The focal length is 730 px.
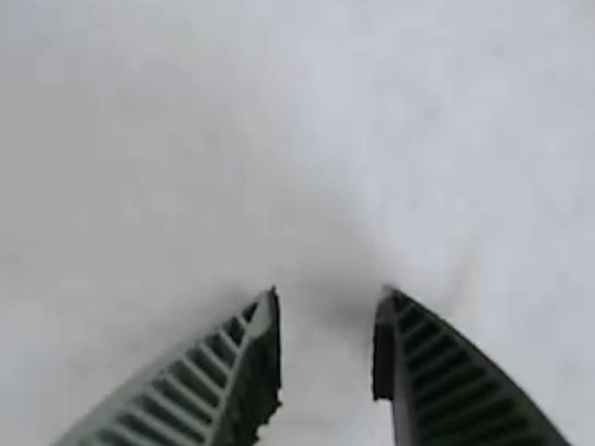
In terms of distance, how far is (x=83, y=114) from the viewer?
0.13 metres

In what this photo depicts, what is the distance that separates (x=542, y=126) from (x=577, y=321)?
0.04 meters

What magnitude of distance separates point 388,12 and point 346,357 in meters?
0.06

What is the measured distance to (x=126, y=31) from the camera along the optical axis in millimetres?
123

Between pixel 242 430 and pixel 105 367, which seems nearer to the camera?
pixel 242 430

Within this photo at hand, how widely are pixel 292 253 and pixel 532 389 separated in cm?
4.9

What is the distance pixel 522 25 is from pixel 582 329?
2.11 inches

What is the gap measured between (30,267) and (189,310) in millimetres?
29

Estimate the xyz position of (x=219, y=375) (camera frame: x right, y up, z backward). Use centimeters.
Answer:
(-1.1, -2.2, -10.8)

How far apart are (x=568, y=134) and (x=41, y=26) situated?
9.0 centimetres

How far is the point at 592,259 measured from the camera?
126mm

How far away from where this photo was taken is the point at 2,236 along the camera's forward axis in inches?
5.21

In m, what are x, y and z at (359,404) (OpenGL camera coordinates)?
(0.011, -0.033, -0.134)

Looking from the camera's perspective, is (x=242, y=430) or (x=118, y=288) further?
(x=118, y=288)

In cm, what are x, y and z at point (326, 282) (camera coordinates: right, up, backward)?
(0.5, -1.0, -13.0)

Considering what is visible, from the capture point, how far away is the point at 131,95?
125 mm

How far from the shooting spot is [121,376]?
0.446 feet

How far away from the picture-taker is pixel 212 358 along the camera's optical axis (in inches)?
4.32

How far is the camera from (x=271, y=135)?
0.411 ft

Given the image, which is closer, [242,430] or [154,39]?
[242,430]

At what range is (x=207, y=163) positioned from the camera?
0.13 m
